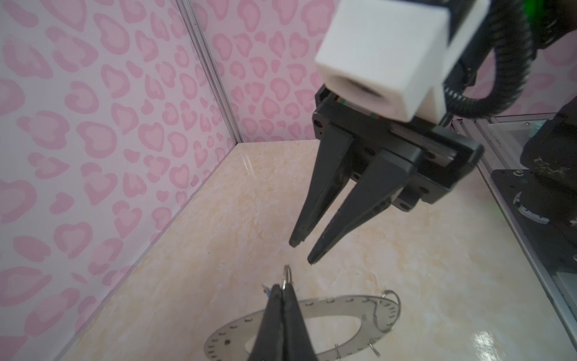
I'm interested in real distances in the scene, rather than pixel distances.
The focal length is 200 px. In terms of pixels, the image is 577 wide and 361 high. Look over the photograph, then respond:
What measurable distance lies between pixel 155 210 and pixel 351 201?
579 millimetres

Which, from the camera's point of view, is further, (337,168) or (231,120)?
(231,120)

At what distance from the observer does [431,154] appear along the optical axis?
0.387 feet

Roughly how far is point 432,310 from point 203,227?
0.470m

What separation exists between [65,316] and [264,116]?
698 mm

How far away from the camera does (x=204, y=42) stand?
65.9 cm

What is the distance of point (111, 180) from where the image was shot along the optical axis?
17.91 inches

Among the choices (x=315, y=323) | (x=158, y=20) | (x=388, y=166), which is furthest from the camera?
(x=158, y=20)

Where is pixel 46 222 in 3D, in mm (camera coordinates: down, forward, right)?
(71, 363, -425)

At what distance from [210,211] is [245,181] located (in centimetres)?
12.7

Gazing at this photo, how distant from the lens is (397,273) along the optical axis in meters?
0.322

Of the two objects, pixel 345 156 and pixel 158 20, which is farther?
pixel 158 20

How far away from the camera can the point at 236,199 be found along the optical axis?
56.0 centimetres

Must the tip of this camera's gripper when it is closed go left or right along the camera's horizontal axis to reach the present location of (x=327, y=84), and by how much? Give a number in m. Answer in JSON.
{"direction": "right", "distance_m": 0.019}

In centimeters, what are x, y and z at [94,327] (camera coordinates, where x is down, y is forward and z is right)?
(26.2, 38.1, -35.5)

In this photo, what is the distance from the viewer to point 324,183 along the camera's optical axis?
13.0cm

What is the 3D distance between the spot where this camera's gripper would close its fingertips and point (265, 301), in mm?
284

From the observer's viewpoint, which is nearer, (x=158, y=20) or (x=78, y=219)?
(x=78, y=219)

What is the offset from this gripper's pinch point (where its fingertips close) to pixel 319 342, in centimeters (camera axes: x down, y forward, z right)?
(16.3, 18.7, 5.2)

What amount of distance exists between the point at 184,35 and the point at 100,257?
0.606 metres

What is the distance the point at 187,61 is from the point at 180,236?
49.5 cm

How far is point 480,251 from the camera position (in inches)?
12.50

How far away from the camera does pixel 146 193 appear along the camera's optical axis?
0.525 meters

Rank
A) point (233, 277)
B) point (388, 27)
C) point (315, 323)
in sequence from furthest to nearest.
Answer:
1. point (233, 277)
2. point (315, 323)
3. point (388, 27)

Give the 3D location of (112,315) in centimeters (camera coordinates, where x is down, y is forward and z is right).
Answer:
(24.7, 39.2, -32.9)

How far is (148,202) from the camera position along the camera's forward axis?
1.737 ft

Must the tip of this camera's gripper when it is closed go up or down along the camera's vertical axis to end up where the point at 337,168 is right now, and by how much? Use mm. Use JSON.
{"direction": "up", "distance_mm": 57}
